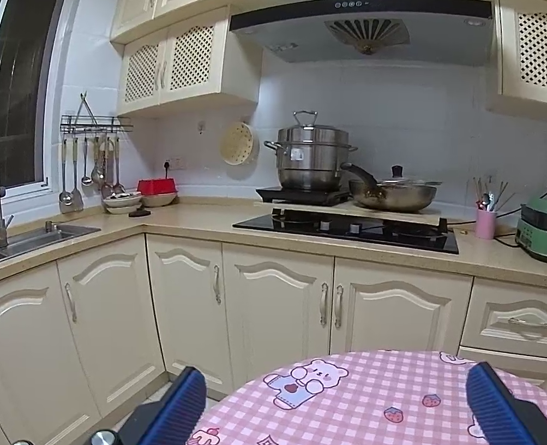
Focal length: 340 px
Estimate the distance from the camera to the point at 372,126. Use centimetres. 139.2 centimetres
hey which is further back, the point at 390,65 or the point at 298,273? the point at 390,65
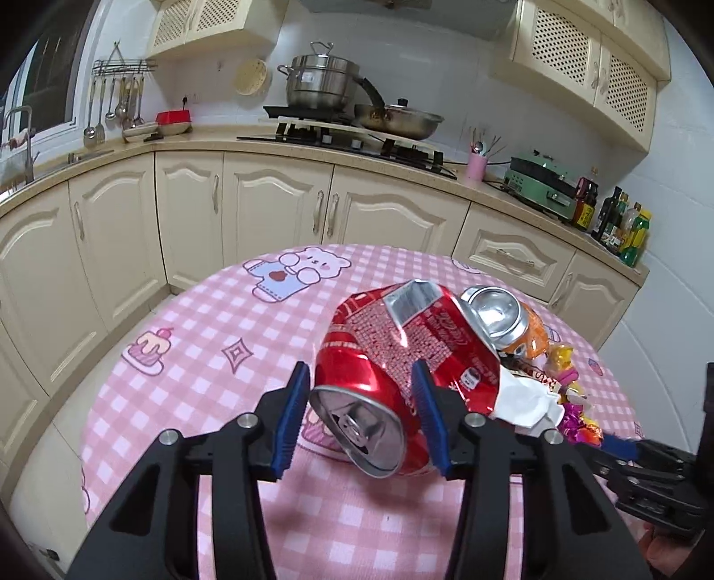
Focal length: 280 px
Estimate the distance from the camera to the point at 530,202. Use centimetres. 77.7 centimetres
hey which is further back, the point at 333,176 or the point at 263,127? the point at 263,127
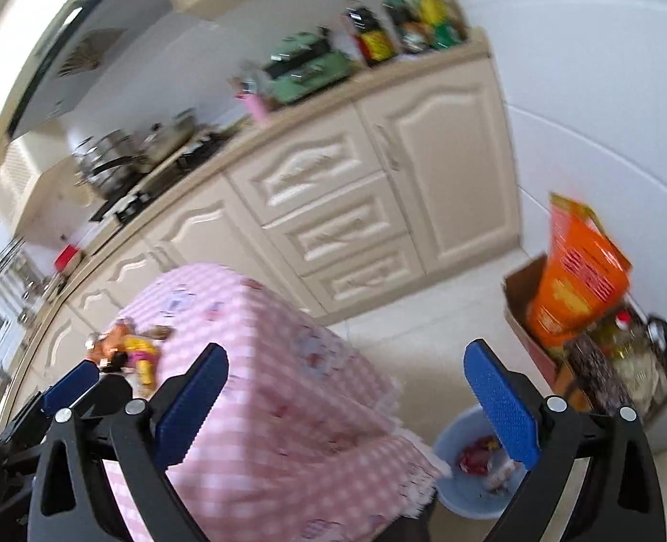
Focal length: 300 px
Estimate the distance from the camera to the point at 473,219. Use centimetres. 90.3 centimetres
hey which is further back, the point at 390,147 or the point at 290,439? the point at 390,147
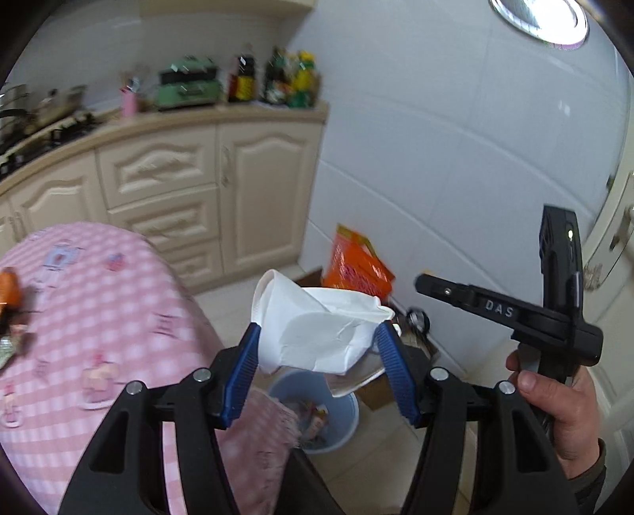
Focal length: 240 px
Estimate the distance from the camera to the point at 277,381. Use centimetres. 57.0 centimetres
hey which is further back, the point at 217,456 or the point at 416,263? the point at 416,263
